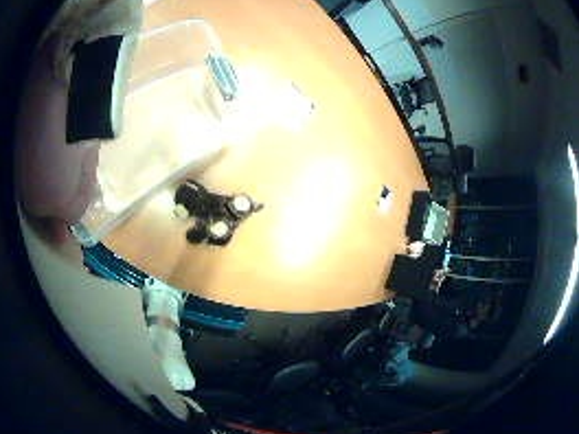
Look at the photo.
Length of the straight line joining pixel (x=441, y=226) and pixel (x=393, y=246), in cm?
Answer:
Roughly 63.4 centimeters.
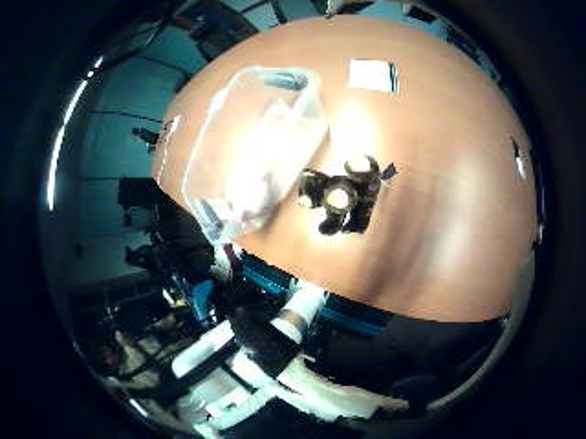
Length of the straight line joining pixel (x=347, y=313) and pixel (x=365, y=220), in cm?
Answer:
Roughly 33.5 centimeters.
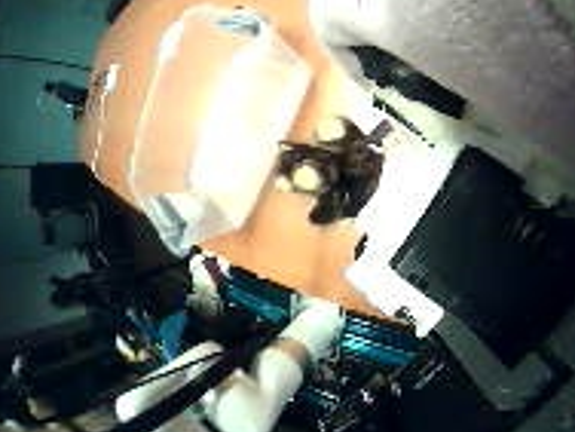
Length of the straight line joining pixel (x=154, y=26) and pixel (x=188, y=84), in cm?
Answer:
Roughly 72.2 centimeters.
